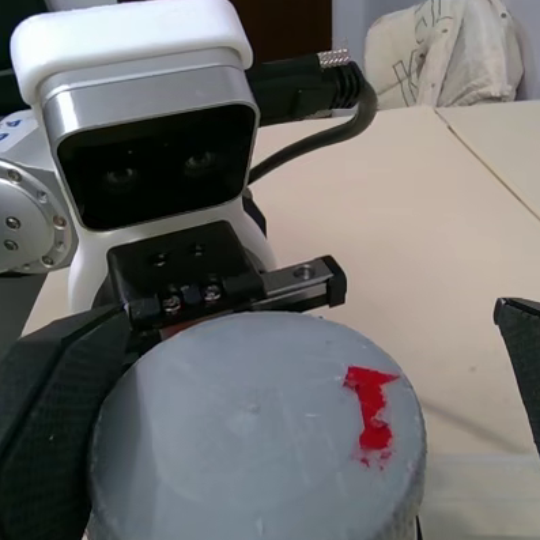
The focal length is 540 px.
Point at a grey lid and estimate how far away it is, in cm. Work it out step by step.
Location: (257, 429)
Edges: (90, 457), (425, 457)
Size in pixels = 425 - 90 = 335 px
Real size ≈ 4.5 cm
Depth = focal length · real size / size in pixels = 540 · 4.5 / 335 = 7.3 cm
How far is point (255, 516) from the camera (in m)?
0.07
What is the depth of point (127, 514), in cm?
7.0
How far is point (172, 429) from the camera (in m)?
0.08
